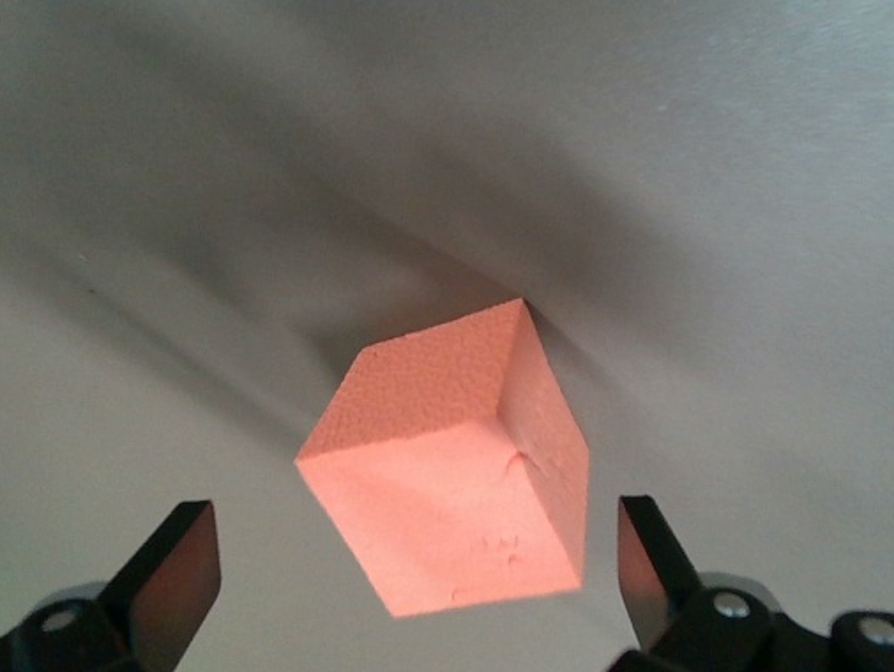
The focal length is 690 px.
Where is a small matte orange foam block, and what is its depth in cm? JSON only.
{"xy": [444, 458], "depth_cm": 16.9}
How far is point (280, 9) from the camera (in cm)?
19.8
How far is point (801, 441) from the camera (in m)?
0.22
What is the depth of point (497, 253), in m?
0.22
